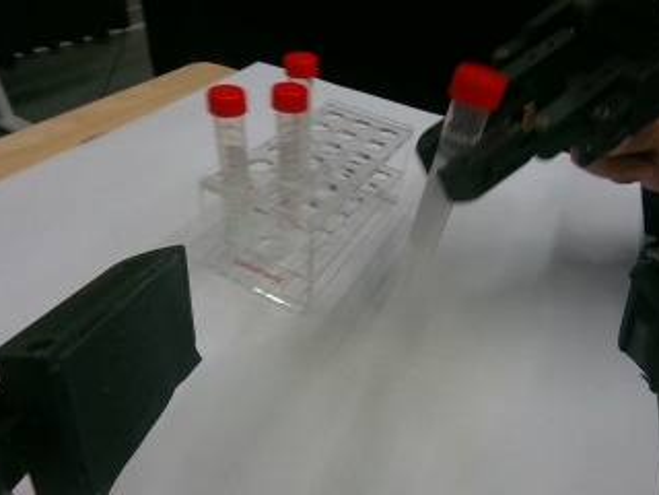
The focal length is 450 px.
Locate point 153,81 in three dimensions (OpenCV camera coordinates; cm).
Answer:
(-22.5, -21.3, 58.8)

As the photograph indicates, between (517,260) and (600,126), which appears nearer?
(600,126)

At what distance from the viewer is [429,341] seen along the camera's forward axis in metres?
0.283

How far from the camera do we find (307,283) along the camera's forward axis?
0.907 ft

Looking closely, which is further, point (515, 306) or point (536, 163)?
point (536, 163)

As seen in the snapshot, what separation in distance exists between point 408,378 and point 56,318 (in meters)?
0.223

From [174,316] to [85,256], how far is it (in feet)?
0.891

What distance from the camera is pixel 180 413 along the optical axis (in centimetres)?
23.7

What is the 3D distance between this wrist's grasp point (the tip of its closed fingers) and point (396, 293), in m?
0.205

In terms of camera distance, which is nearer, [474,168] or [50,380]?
[50,380]

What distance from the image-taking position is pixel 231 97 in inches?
9.32

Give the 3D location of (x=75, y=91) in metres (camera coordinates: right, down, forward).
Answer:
(-0.998, -0.612, 1.823)

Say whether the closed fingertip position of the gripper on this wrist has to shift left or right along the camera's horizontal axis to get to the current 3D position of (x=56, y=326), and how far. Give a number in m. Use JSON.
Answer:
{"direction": "left", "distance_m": 0.057}

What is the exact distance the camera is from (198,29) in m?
1.412

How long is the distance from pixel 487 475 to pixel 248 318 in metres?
0.163

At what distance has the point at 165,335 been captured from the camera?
8.2 centimetres

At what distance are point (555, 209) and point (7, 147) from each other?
52.5 cm

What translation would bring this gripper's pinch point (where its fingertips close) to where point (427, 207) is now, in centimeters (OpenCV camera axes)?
(2.7, -2.6, 9.8)

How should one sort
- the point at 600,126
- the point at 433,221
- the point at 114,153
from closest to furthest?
the point at 600,126
the point at 433,221
the point at 114,153

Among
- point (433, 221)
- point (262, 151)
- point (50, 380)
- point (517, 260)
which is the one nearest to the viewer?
point (50, 380)

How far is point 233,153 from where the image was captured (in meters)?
0.259

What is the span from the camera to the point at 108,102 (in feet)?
1.755

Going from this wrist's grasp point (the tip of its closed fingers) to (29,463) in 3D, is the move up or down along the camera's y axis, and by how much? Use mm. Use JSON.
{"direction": "down", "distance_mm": 23}

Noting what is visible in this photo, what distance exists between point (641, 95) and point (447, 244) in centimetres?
20.1

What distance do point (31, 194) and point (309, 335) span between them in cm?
25.4

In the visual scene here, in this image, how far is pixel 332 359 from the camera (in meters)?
0.268

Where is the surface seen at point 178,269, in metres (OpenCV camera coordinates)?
(-0.028, 0.004, 0.085)
